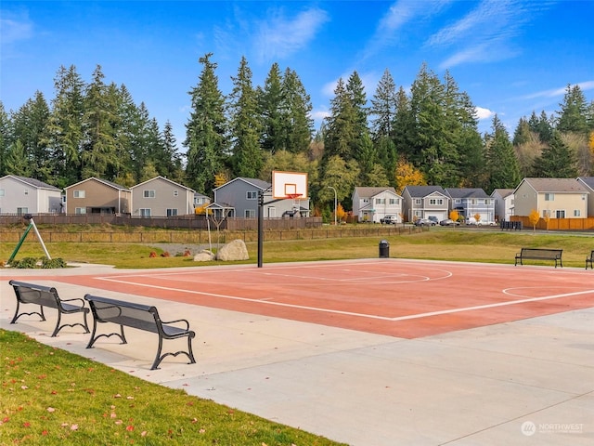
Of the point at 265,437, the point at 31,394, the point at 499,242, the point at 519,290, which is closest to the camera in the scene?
the point at 265,437

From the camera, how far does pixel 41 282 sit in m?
23.7

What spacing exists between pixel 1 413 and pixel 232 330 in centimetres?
683

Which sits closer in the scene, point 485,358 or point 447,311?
point 485,358

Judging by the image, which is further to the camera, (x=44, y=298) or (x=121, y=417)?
(x=44, y=298)

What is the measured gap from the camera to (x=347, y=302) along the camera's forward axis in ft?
60.6

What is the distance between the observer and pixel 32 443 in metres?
5.98

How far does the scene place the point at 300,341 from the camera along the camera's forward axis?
39.7ft

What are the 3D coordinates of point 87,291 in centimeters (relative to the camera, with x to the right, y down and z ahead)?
(-731, 238, 2064)

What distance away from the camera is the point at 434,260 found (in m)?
38.3

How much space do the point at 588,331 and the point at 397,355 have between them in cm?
555

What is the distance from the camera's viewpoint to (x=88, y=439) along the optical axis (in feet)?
20.0

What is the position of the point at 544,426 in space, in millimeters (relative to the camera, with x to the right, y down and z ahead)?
(2842, 2341, 6793)

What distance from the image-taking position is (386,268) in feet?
106

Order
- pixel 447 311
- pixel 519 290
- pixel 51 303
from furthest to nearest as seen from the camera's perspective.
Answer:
pixel 519 290, pixel 447 311, pixel 51 303

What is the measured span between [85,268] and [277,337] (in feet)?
69.7

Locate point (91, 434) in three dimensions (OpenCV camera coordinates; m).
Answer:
(-2.16, 2.22, 6.22)

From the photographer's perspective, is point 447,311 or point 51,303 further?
point 447,311

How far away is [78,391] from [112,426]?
67.2 inches

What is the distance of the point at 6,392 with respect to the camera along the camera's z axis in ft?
25.3

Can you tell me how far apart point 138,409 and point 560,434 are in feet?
16.0

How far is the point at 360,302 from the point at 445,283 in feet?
23.3

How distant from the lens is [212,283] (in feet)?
77.9
